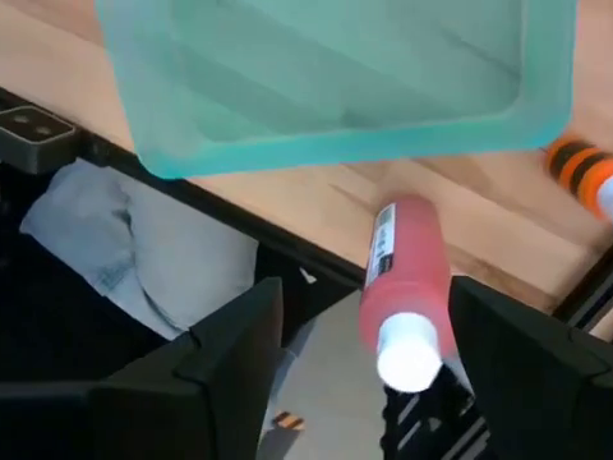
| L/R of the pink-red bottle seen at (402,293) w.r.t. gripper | right |
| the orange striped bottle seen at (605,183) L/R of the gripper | right |
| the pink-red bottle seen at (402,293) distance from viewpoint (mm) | 197 |
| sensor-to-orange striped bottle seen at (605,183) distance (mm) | 213 |
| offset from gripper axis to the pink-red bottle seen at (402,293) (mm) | 21 right, 42 down |
